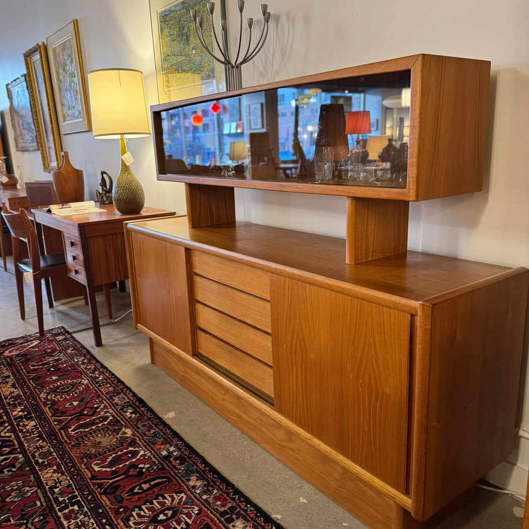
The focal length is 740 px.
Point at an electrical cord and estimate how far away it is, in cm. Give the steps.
Pixel: (103, 324)
Endpoints: (70, 334), (131, 311)
Size in pixels = sqrt((131 - 70)^2 + (334 - 311)^2) = 65 px
True size: about 41.4 cm
Distance = focal length * true size / size in pixels = 740 * 41.4 / 65 = 471.3 cm
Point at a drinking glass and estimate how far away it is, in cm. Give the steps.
Pixel: (324, 163)
Endpoints: (322, 181), (325, 147)
Size in pixels = sqrt((325 - 322)^2 + (181 - 147)^2) = 34 px
True size: about 13.6 cm
Distance = focal length * true size / size in pixels = 740 * 13.6 / 34 = 296.0 cm
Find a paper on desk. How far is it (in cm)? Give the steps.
Pixel: (74, 208)
Endpoints: (46, 210), (105, 209)
Size in pixels = sqrt((105 - 46)^2 + (210 - 209)^2) = 59 px
True size: about 37.3 cm
Distance = focal length * true size / size in pixels = 740 * 37.3 / 59 = 467.8 cm
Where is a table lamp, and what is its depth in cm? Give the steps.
Pixel: (120, 124)
Endpoints: (113, 68), (130, 212)
Size in pixels = sqrt((130 - 113)^2 + (212 - 68)^2) = 145 px
True size: about 83.5 cm
Distance = focal length * true size / size in pixels = 740 * 83.5 / 145 = 426.1 cm
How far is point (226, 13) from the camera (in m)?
3.684
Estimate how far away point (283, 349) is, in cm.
293.1
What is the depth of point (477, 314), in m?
2.572
